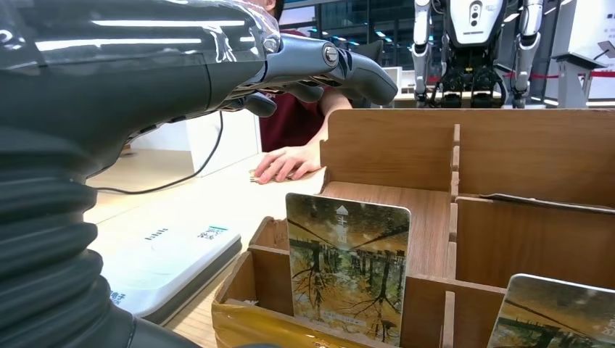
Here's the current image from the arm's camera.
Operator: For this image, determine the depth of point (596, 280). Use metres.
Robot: 0.139 m.
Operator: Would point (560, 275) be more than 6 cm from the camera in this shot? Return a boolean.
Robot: True
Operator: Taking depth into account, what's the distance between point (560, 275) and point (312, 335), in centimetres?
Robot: 11.9 cm.
